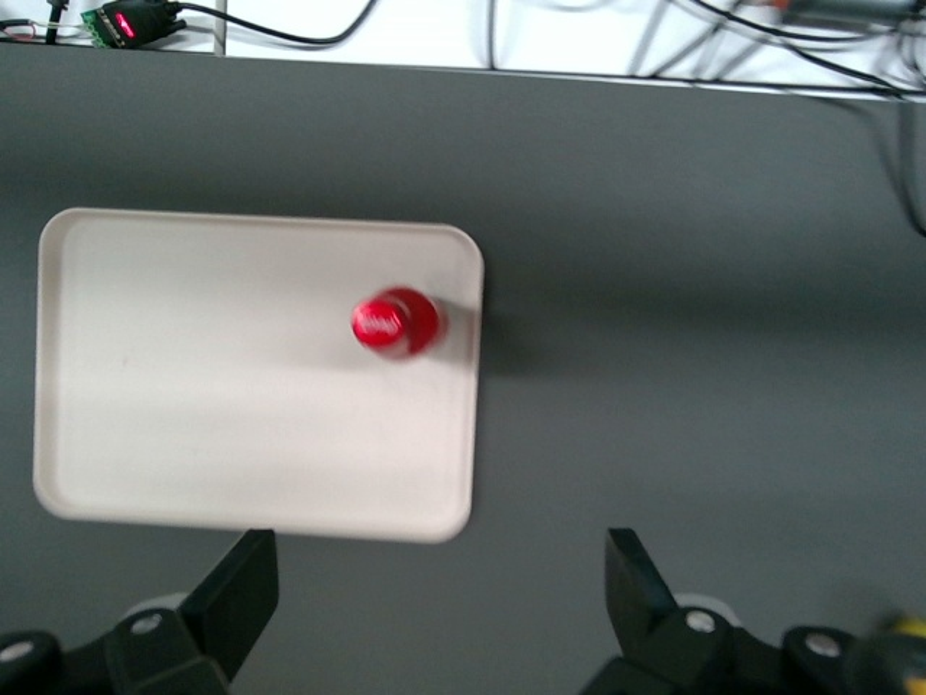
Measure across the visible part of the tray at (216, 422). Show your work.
True size ~ 38.8 cm
Opposite edges: (36, 362), (478, 386)
Size in the image = sqrt((478 - 36)**2 + (386 - 362)**2) = 443 px
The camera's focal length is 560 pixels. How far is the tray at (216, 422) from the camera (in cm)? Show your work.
Depth = focal length * true size / size in the image = 560 * 38.8 / 443 = 49.0 cm
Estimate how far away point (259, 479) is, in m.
0.486
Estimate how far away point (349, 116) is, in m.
0.473
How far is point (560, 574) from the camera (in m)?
0.485
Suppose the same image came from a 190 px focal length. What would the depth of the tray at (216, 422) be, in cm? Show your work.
Depth = focal length * true size / size in the image = 190 * 38.8 / 443 = 16.6 cm
